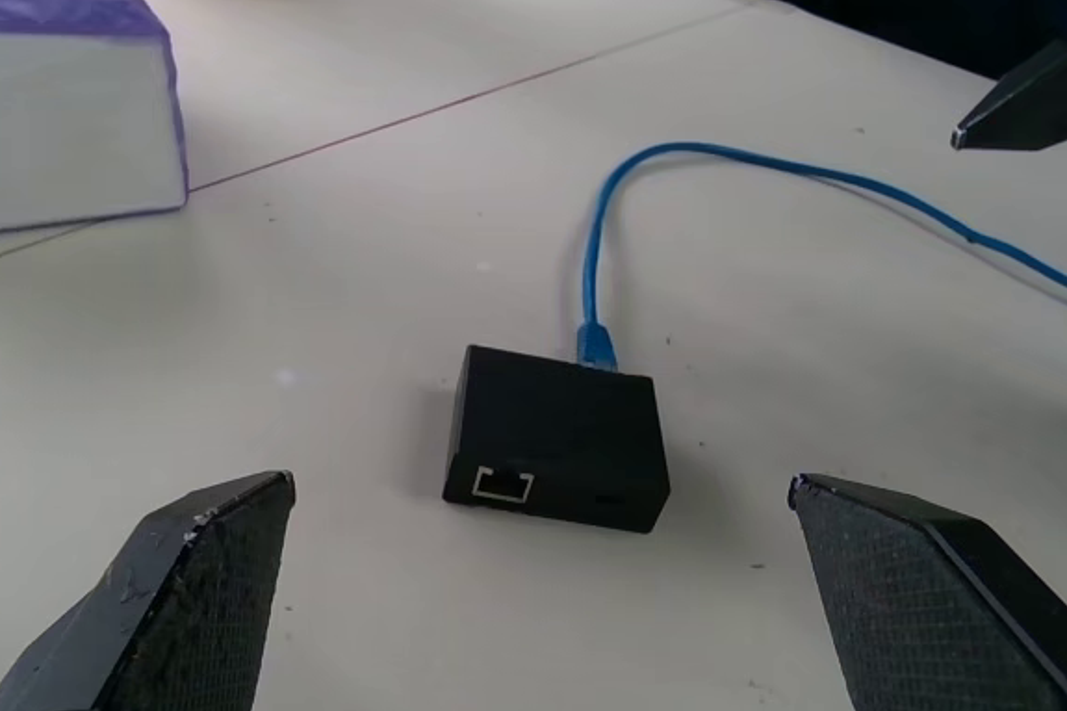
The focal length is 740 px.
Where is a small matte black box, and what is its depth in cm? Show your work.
Pixel: (557, 440)
Opposite edges: (454, 422), (663, 455)
Apparent size = sqrt((663 - 454)**2 + (455 - 422)**2) = 212 px
Real size ~ 5.3 cm
Depth = focal length * real size / apparent size = 740 * 5.3 / 212 = 18.5 cm
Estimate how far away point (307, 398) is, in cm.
20.0
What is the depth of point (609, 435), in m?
0.185
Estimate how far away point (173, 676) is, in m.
0.065
